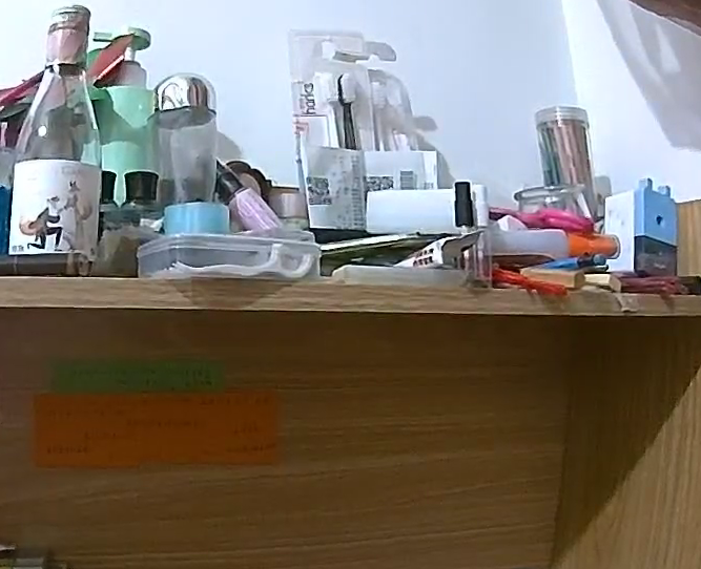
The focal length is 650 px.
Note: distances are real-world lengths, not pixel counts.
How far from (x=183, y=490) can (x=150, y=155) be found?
28.0cm

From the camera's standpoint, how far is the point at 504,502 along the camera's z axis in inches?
24.74

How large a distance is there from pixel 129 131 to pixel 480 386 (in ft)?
1.311

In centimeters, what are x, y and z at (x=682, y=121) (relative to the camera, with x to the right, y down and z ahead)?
(33.3, -17.1, 56.7)

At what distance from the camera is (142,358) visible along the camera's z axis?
19.94 inches

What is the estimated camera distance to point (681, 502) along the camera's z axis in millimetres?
487

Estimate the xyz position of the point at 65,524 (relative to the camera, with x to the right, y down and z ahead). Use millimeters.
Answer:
(-235, 198, 470)

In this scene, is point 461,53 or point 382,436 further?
point 461,53

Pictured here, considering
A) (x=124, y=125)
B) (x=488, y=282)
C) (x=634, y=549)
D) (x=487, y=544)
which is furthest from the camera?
(x=487, y=544)

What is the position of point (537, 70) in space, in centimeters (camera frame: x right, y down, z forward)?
(22.0, -24.8, 69.4)

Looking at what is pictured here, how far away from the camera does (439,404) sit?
1.986ft

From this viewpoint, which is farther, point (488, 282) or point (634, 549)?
point (634, 549)

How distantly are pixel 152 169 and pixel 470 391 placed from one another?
0.367 metres

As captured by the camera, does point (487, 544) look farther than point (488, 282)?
Yes

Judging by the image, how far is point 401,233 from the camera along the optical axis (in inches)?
15.97

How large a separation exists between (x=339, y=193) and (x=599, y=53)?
0.397 m

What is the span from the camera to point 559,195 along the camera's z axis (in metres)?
0.543

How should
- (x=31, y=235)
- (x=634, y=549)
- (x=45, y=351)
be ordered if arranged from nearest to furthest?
(x=31, y=235) → (x=45, y=351) → (x=634, y=549)

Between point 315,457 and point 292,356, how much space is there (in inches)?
3.66

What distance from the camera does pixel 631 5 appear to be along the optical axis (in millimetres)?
619

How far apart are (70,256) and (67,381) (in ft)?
0.721

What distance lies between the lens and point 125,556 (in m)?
0.487

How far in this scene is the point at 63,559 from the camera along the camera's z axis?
46.6 cm
